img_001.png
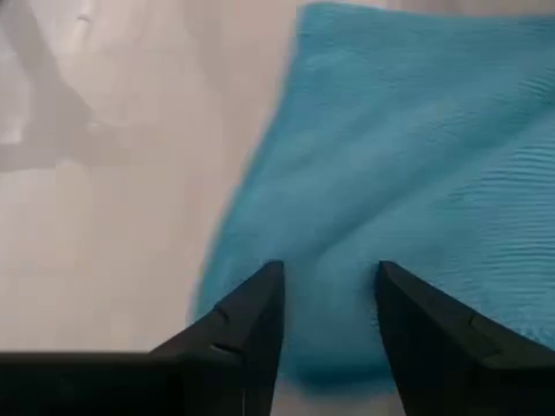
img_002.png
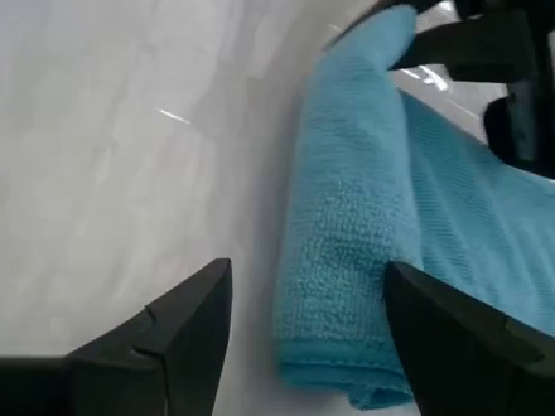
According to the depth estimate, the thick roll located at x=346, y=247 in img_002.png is 12 centimetres from the camera.
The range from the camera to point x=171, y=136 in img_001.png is 16 centimetres.
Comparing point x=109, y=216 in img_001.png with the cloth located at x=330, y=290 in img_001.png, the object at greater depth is point x=109, y=216 in img_001.png.
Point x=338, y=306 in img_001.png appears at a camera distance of 11 centimetres.
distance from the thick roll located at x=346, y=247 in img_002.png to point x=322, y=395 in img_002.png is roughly 5 centimetres
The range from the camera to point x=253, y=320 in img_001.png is 7 centimetres.
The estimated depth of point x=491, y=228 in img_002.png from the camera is 20 centimetres.
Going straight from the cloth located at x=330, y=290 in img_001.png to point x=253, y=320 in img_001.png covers 5 centimetres.
